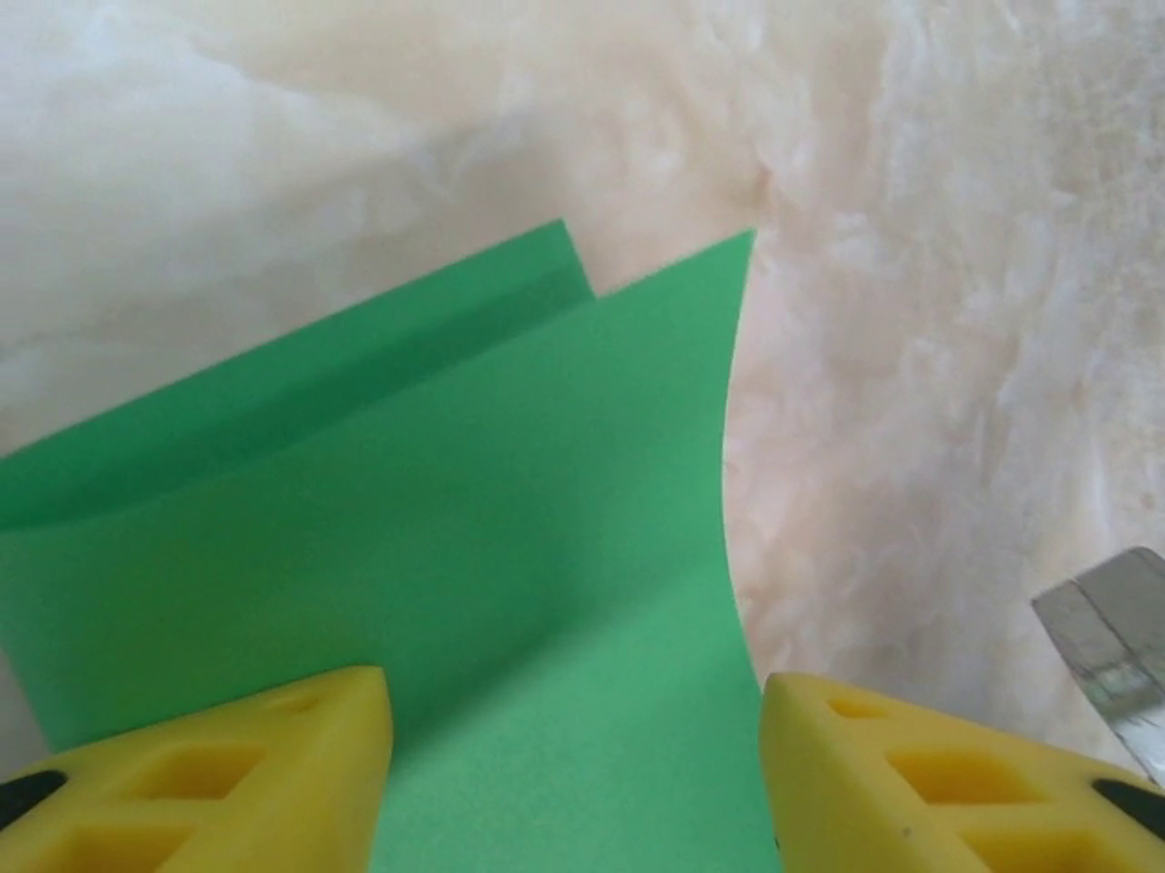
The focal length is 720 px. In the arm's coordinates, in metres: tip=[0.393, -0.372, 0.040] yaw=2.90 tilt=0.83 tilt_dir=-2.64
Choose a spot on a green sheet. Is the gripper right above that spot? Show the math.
Green sheet: pixel (450, 486)
Where the gripper would land: (498, 674)
Error right in the picture ~ -0.009 m
Error up in the picture ~ 0.029 m
Picture right, in the arm's axes = (cos(yaw), sin(yaw)) = (cos(2.90), sin(2.90)) = (-0.971, 0.239)
Picture up, in the arm's axes = (-sin(yaw), cos(yaw)) = (-0.239, -0.971)
Move = error right * picture right + error up * picture up = -0.009 * (-0.971, 0.239) + 0.029 * (-0.239, -0.971) = (0.002, -0.030) m
New position = tip + move = (0.393, -0.372) + (0.002, -0.030) = (0.395, -0.402) m
Length of the move = sqrt(0.002**2 + (-0.030)**2) = 0.030 m
Lined up (within 0.02 m)? 0.030 >= 0.02, so no
